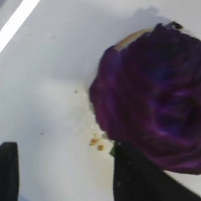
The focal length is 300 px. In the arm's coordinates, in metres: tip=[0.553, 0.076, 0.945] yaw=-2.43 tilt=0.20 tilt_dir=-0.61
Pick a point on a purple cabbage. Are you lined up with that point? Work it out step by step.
Purple cabbage: at (168, 96)
Spot straight below the gripper: (71, 105)
Gap right in the picture ≈ 0.057 m
Gap up in the picture ≈ 0.016 m
Picture right, in the arm's axes = (cos(yaw), sin(yaw)) = (cos(-2.43), sin(-2.43)) = (-0.757, -0.653)
Picture up, in the arm's axes = (-sin(yaw), cos(yaw)) = (0.653, -0.757)
Move = gap right × picture right + gap up × picture up = 0.057 × (-0.757, -0.653) + 0.016 × (0.653, -0.757) = (-0.033, -0.049) m
Target = tip + move = (0.553, 0.076) + (-0.033, -0.049) = (0.520, 0.027) m
Length of the move = √((-0.033)² + (-0.049)²) = 0.059 m
Lined up (within 0.02 m)? 0.059 ≥ 0.02, so no
